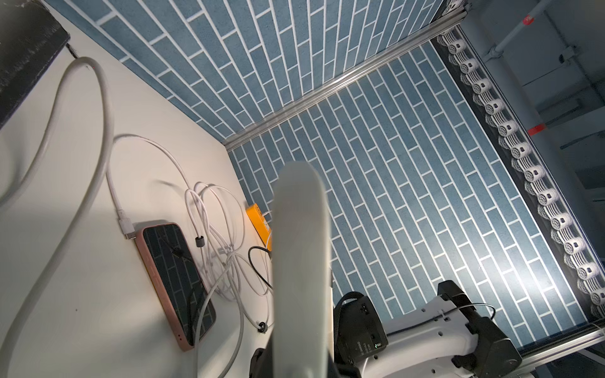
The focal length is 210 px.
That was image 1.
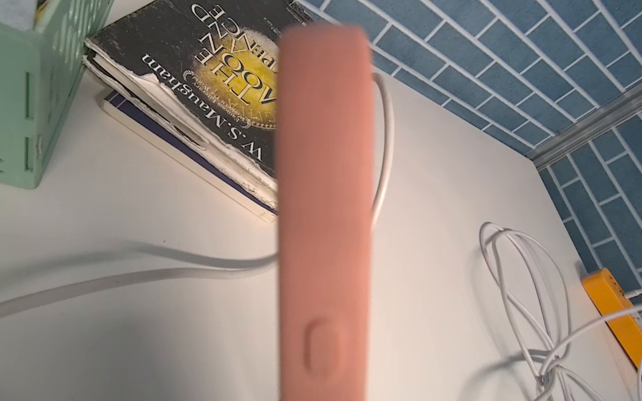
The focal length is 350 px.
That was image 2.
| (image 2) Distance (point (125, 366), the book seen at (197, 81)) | 0.16 meters |
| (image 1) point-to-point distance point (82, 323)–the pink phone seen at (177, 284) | 0.10 meters |
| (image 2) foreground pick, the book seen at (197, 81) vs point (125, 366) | point (125, 366) |
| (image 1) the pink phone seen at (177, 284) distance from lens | 0.26 meters |
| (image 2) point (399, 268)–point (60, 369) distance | 0.24 meters |
